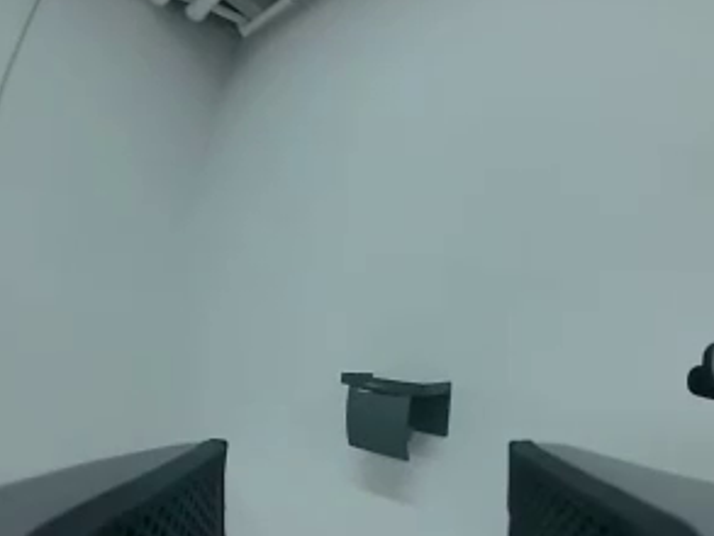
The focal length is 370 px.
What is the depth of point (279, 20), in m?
1.55
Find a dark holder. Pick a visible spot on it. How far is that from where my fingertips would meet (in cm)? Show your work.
Where the fingertips would meet: at (396, 435), depth ~ 11.0 cm
Dark holder: at (393, 415), depth ~ 57.4 cm
Forward = object depth - fingertip depth = 57.4 - 11.0 = 46.4 cm
Right of the fingertips ~ 2.8 cm
Down from the fingertips ~ 19.0 cm
Total distance = sqrt(forward**2 + right**2 + down**2) = sqrt(46.4**2 + 2.8**2 + 19.0**2) = 50.2 cm
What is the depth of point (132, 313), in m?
1.23
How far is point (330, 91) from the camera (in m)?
1.10
